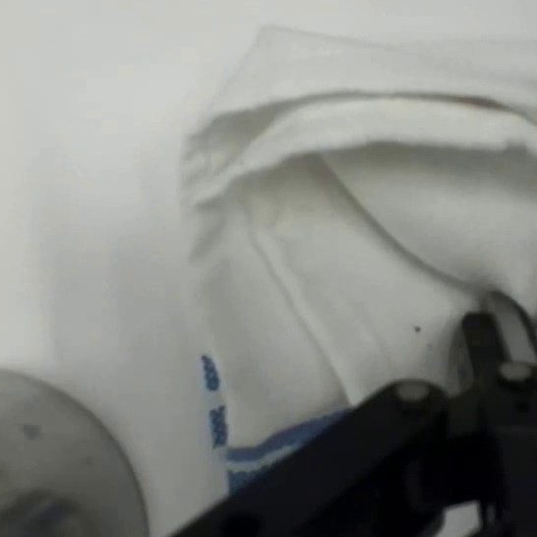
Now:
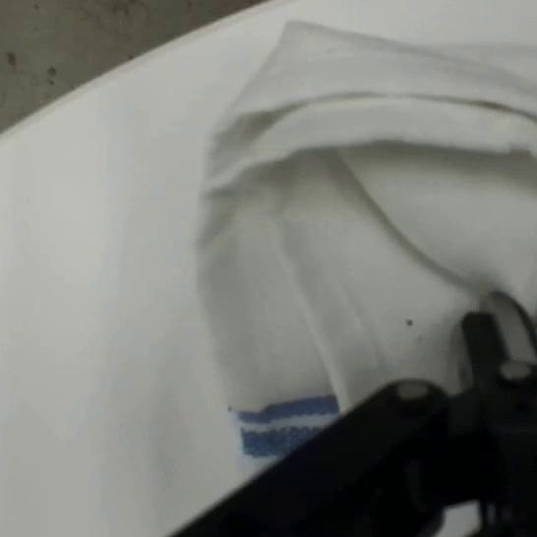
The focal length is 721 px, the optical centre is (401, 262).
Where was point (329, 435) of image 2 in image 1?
on the gripper
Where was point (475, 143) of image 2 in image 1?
moved
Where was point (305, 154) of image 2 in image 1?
moved
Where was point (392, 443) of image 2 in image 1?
on the gripper
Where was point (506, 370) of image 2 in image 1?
on the gripper
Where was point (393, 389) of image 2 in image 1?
on the gripper
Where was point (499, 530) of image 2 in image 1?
on the gripper
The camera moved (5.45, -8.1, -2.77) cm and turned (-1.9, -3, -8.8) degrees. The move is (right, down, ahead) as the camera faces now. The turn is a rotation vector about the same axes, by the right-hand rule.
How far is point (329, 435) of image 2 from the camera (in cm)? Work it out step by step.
Match in image 1: it moves with the camera, so can't triangulate
Depth ~ 10.8 cm
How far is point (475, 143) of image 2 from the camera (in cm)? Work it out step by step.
Match in image 1: it moved, so can't triangulate
Depth ~ 16.0 cm
